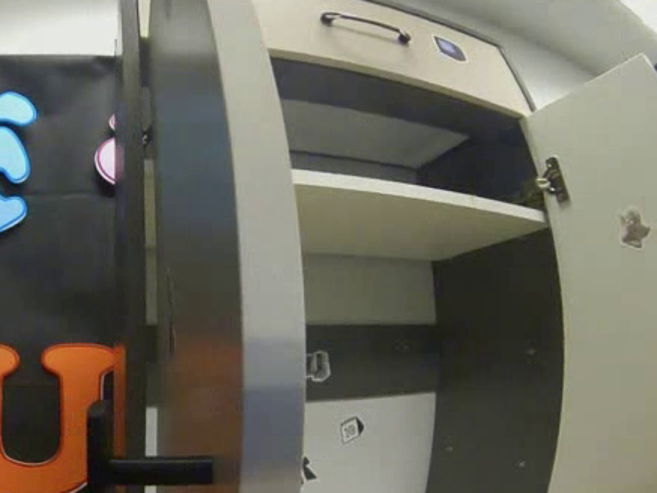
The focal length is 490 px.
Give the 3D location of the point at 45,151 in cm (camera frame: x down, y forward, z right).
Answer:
(-19.6, 67.2, -43.4)

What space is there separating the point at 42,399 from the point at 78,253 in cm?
25.1

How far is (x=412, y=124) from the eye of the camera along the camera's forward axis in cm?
53.4

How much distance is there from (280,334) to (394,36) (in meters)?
0.442

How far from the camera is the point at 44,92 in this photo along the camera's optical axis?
28.12 inches

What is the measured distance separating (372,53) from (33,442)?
667 millimetres

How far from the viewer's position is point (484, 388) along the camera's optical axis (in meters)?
0.589

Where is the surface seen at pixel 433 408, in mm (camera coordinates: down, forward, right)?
(242, 649, 166)

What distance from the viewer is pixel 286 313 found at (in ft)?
0.343

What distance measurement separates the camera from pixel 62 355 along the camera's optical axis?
1.806 ft

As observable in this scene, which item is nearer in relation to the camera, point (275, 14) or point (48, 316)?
point (275, 14)

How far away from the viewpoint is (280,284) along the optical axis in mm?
106

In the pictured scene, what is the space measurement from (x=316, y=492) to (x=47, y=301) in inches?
18.86

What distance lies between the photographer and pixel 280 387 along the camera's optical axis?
100 millimetres

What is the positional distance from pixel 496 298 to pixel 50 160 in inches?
27.28

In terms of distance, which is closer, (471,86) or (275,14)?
(275,14)

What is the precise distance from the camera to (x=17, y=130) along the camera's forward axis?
2.164ft

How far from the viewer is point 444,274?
0.688 metres

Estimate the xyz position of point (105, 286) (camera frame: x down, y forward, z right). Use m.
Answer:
(0.061, 0.632, -0.317)

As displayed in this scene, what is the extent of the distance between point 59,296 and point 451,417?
1.947 ft

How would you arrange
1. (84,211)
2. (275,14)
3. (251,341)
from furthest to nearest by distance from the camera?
(84,211), (275,14), (251,341)

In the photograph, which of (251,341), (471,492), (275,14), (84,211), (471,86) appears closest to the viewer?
(251,341)

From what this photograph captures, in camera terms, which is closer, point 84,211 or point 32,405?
point 32,405
